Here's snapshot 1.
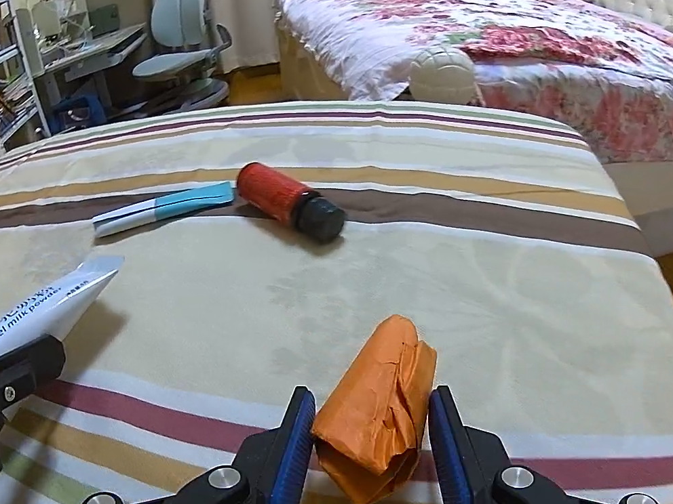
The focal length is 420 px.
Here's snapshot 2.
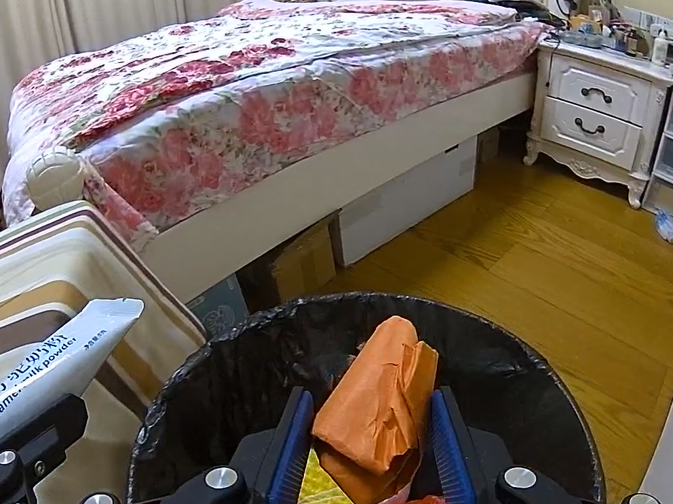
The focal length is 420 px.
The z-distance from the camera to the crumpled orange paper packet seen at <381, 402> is 4.3 inches.
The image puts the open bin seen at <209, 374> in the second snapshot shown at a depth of 10.3 inches.
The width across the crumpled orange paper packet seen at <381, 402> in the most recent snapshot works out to 1.2 inches.
